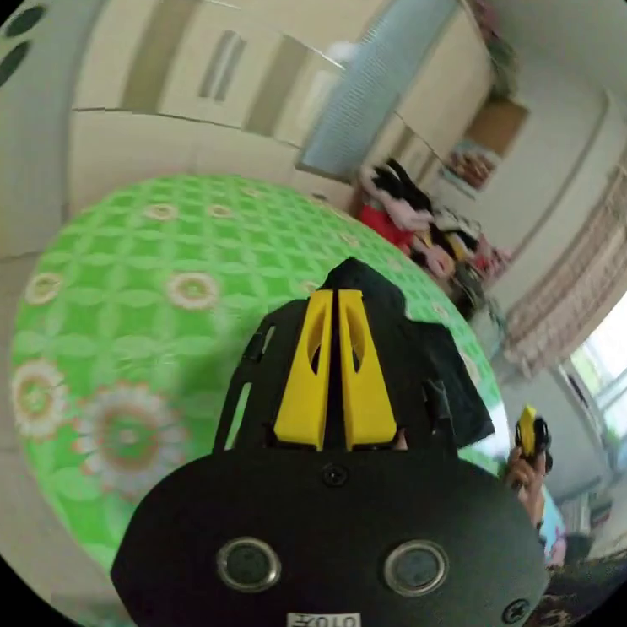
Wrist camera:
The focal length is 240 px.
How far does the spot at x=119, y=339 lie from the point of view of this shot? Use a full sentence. The image puts the spot at x=119, y=339 at a depth of 26.7 centimetres.
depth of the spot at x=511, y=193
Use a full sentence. The range from the camera to the spot at x=511, y=193 is 164.3 centimetres.
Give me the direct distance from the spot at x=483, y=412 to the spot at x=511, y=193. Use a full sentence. The straight-line distance between the spot at x=483, y=412 and the spot at x=511, y=193 is 239.7 centimetres.
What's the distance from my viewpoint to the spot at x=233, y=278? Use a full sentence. Along the camera's viewing axis, the spot at x=233, y=278 is 44.9 centimetres out.
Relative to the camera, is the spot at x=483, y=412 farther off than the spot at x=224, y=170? Nope
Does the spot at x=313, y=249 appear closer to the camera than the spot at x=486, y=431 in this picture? Nope
